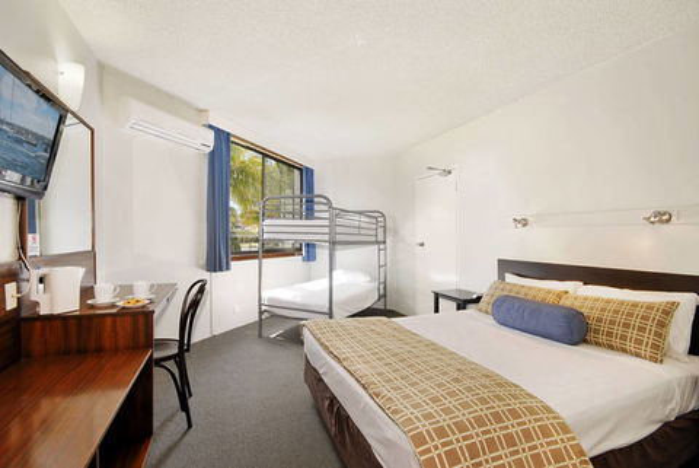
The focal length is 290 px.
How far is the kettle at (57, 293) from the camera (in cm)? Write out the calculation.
Opposite edges: (30, 290), (80, 290)
True span ≈ 27.4 cm
Span in the image = 80 − 30 = 50 px
Distance = focal length × true span / span in the image = 290 × 27.4 / 50 = 158.9 cm
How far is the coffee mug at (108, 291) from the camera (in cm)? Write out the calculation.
Opposite edges: (93, 290), (119, 290)
True span ≈ 15.3 cm
Span in the image = 119 − 93 = 26 px
Distance = focal length × true span / span in the image = 290 × 15.3 / 26 = 170.7 cm
